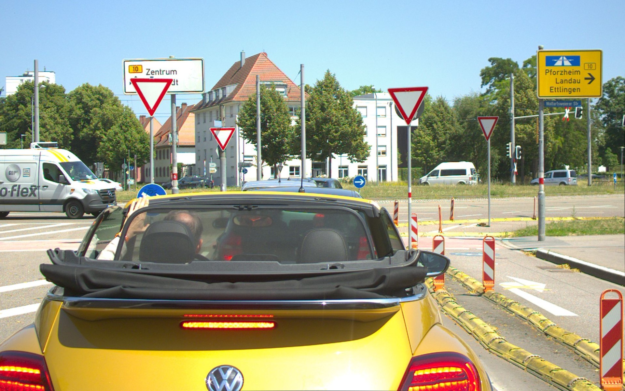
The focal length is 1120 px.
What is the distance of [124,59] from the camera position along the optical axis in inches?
998

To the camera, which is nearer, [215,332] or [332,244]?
[215,332]

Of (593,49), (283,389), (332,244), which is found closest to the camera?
(283,389)

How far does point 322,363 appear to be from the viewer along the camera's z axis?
3.43 meters

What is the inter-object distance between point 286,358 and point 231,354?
17 centimetres

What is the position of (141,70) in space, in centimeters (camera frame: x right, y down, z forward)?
(-385, -273, 2539)

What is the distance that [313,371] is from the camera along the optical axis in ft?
11.2

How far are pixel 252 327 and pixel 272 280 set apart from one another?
51cm

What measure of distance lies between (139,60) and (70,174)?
18.2m

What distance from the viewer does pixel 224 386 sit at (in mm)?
3401

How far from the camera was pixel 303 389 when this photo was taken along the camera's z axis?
3.37 metres

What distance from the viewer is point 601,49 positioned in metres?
25.5

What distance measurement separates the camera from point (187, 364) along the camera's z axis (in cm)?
343

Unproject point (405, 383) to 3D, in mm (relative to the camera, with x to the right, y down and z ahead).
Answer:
(290, 585, 3424)

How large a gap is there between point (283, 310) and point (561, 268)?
1635 cm

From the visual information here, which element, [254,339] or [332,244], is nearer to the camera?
[254,339]

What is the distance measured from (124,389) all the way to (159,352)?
16 centimetres

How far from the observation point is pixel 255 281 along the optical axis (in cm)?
383

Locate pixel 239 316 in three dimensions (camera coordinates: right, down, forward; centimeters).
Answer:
(-23, 40, 355)

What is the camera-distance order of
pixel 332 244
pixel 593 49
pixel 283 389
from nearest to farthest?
pixel 283 389, pixel 332 244, pixel 593 49

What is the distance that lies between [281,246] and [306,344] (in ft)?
3.92

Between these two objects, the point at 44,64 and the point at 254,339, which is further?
the point at 44,64

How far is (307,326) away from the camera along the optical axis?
10.8 feet
